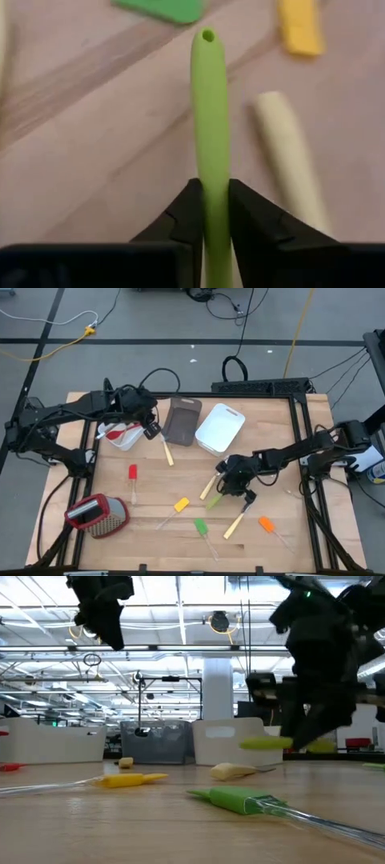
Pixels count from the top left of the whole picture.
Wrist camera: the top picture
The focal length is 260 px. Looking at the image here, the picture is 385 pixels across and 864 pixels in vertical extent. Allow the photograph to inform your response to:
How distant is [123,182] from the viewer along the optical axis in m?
0.134

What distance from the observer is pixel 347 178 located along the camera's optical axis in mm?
160

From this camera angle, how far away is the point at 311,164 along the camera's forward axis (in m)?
0.159

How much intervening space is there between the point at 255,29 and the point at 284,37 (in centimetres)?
2.2

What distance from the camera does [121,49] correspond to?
0.533 ft

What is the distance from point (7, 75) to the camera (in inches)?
5.59

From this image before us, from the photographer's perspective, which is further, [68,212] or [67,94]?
[67,94]

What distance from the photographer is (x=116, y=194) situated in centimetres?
13.1

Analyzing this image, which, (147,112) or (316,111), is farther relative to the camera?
(316,111)

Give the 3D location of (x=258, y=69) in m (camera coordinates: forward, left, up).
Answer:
(0.179, -0.045, 0.051)

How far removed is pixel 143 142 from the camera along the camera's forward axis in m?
0.144

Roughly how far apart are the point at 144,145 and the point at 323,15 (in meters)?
0.184

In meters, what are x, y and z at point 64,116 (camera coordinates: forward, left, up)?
(0.140, 0.070, 0.015)

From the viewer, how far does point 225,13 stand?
7.53 inches

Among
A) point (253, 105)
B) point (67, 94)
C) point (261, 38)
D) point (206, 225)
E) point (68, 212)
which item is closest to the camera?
point (206, 225)

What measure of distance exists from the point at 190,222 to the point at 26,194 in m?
0.096

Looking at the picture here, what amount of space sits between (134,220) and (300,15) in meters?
0.188
